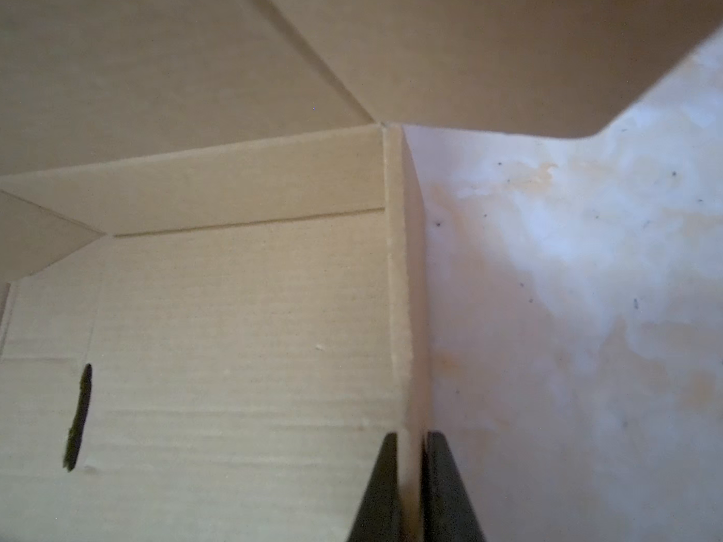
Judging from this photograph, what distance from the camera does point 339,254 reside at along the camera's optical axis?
0.454 ft

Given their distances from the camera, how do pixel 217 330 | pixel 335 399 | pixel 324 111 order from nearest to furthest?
pixel 324 111
pixel 335 399
pixel 217 330

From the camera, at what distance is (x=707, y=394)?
9.4 centimetres

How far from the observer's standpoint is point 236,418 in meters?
0.143

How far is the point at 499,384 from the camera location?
0.380 ft

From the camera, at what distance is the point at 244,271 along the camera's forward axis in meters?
0.152

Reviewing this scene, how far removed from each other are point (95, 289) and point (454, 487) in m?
0.175

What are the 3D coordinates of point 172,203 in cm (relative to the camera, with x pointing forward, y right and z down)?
(13.8, -6.8, -2.4)

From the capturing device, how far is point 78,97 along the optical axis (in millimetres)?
74

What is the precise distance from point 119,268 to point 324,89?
151 mm

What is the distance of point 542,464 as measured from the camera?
0.107 meters

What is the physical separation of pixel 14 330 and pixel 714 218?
0.293m

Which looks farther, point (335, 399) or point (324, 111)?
point (335, 399)

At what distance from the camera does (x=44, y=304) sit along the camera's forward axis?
0.603ft

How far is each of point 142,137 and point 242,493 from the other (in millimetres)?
116

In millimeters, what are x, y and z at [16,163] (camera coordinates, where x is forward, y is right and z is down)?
(112, -96, -29)

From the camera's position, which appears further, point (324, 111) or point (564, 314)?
point (564, 314)

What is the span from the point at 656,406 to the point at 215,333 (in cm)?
16.0

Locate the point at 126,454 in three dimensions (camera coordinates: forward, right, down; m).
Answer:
(0.156, -0.092, 0.068)

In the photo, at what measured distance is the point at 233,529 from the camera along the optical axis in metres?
0.136

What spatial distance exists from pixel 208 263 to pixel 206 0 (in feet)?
0.400

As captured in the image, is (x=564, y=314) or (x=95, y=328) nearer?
(x=564, y=314)

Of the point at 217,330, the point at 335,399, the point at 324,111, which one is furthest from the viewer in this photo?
the point at 217,330
